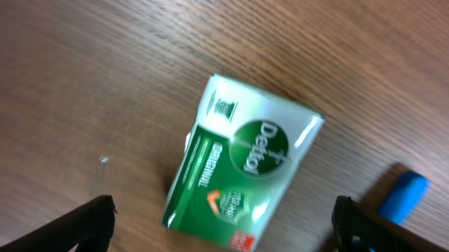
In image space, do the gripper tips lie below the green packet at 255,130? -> yes
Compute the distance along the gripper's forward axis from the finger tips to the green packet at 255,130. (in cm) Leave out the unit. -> 2.5
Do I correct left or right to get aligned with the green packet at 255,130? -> right
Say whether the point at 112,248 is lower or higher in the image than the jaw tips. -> lower
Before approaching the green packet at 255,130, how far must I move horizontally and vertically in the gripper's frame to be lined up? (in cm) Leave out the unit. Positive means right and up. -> 1.5, 2.3
